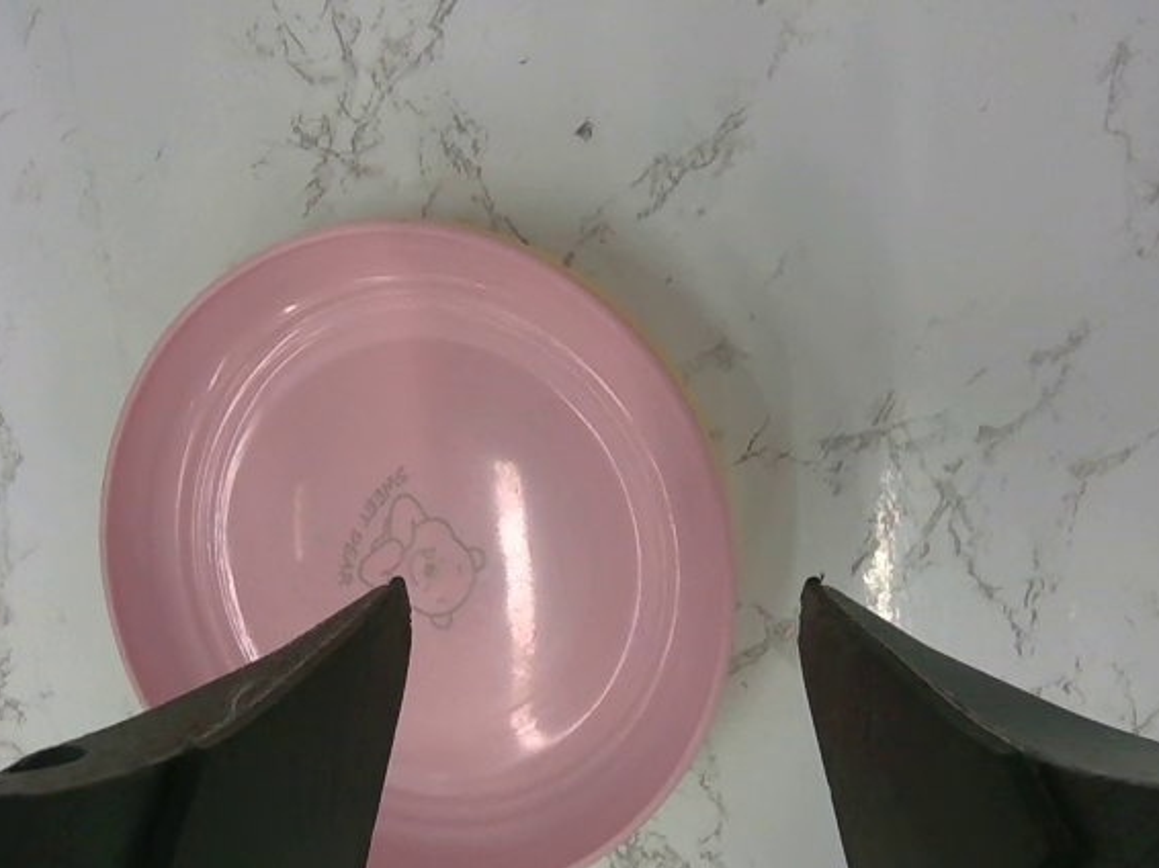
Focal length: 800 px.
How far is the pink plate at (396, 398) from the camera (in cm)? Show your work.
True size: about 19.3 cm
Edges: (167, 331), (688, 761)
Size in the image = sqrt((688 - 167)^2 + (761 - 331)^2) = 676 px
Depth = focal length * true size / size in the image = 800 * 19.3 / 676 = 22.8 cm
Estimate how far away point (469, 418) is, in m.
0.245
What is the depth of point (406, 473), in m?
0.255
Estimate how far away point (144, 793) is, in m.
0.066
